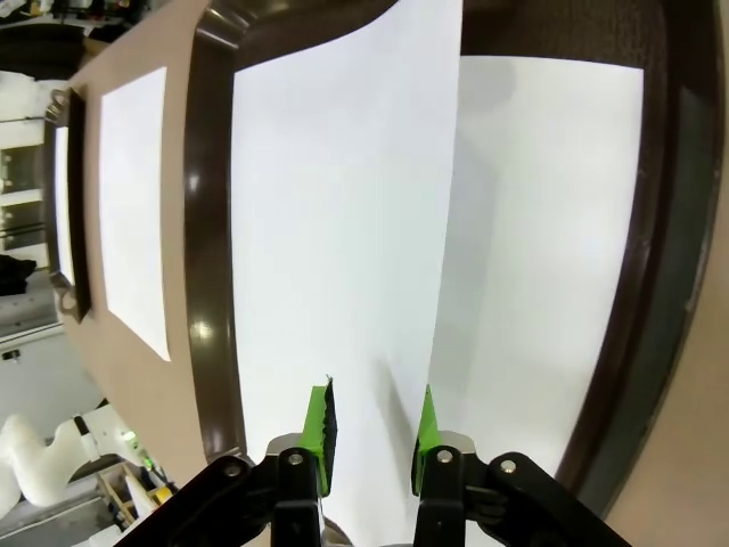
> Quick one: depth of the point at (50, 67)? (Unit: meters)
I'd estimate 1.357m.
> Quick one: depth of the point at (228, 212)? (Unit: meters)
I'd estimate 0.268m.
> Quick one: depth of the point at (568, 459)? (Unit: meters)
I'd estimate 0.155m.
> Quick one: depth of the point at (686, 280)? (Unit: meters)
I'd estimate 0.113m.
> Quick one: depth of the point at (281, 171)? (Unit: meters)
I'd estimate 0.229m.
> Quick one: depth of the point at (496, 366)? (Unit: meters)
I'd estimate 0.171m.
